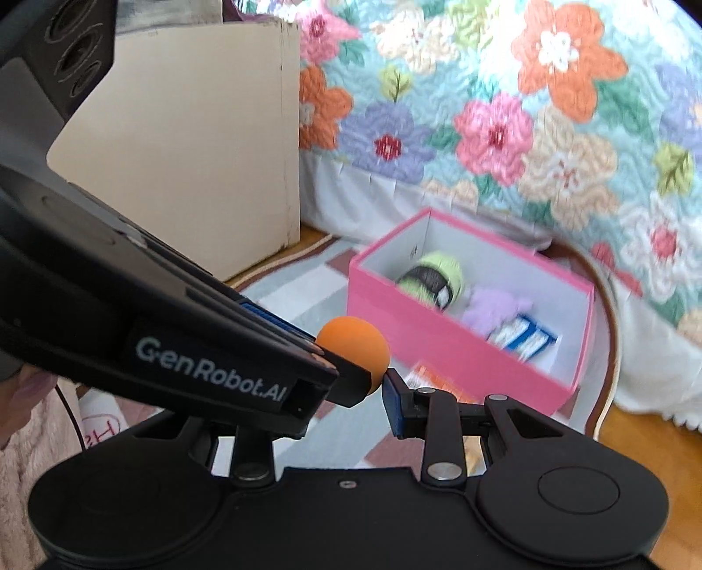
How far apart, point to point, are the point at (226, 40) and the sponge at (353, 347)?
(A) 868 mm (B) 400 mm (C) 1884 mm
Answer: (B) 400 mm
Does the gap between the lens and the sponge at (353, 347) exceed 97 mm?
(A) No (B) Yes
Answer: (B) Yes
Of the point at (125, 154) and the point at (427, 285), which one is farther from the camera?
(A) the point at (427, 285) (B) the point at (125, 154)
Answer: (A) the point at (427, 285)
How far away does the point at (379, 413) sit from the point where this was shot?
(A) 1293 mm (B) 673 mm (C) 2485 mm (D) 350 mm
Answer: (D) 350 mm
Which is nearer to the camera, would you say: the point at (226, 40) or the point at (184, 228)?
(A) the point at (184, 228) (B) the point at (226, 40)
Answer: (B) the point at (226, 40)
Which is further off, the point at (197, 258) or the point at (401, 328)?
(A) the point at (401, 328) (B) the point at (197, 258)
Answer: (B) the point at (197, 258)
Checking: how far is the point at (401, 328) from the point at (125, 154)?
(A) 233 mm (B) 144 mm (C) 89 mm (D) 377 mm
Answer: (D) 377 mm
